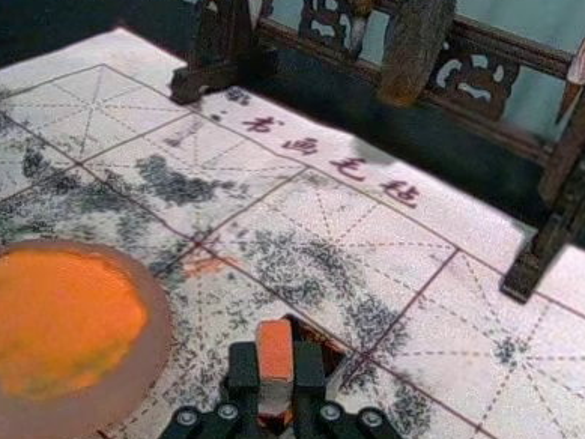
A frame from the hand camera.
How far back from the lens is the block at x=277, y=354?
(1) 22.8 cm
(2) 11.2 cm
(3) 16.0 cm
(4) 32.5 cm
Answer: (3)
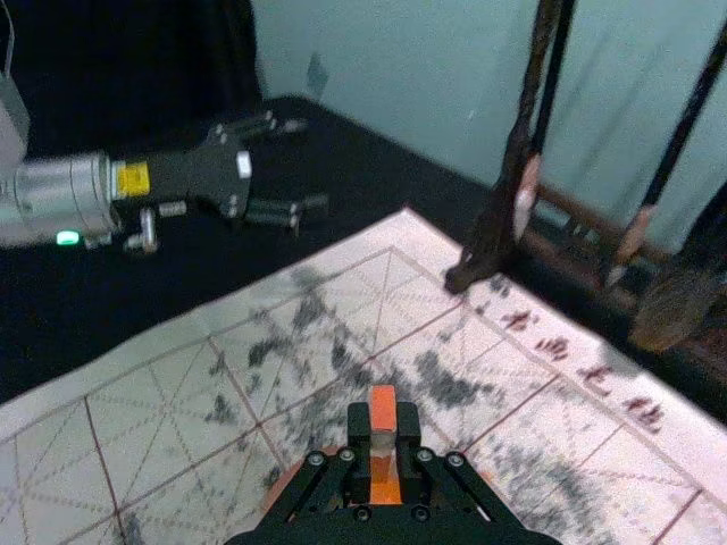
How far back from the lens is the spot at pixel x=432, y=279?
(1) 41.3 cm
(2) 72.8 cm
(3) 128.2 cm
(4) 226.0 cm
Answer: (1)
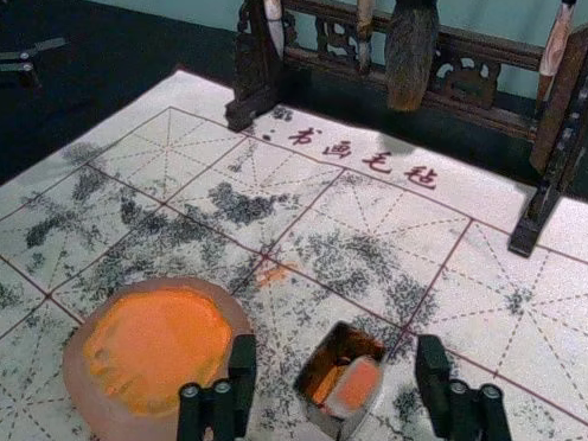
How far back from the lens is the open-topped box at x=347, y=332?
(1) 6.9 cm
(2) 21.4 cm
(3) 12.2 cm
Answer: (2)
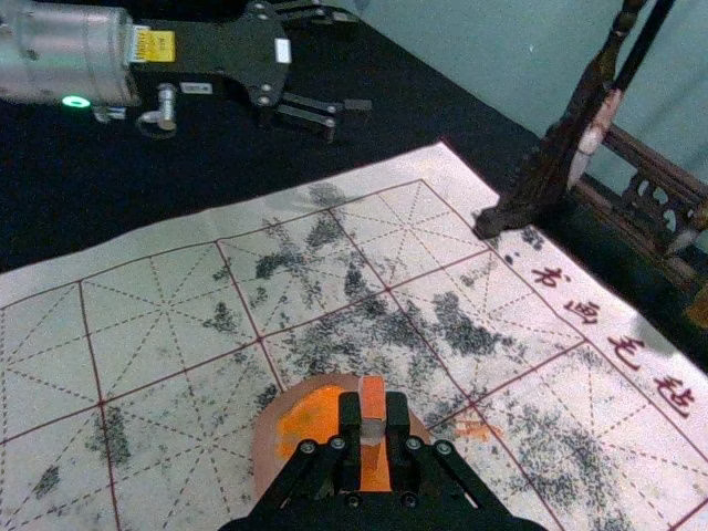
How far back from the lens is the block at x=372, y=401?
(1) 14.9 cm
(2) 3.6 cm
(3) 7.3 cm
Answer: (1)
